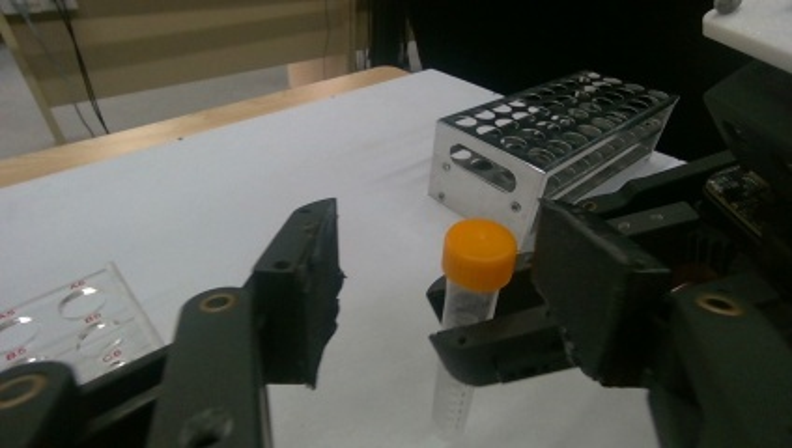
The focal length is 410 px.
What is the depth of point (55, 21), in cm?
116.1
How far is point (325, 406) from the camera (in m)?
0.21
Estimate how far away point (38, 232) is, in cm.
30.5
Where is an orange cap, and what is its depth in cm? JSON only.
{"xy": [479, 249], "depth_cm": 11.6}
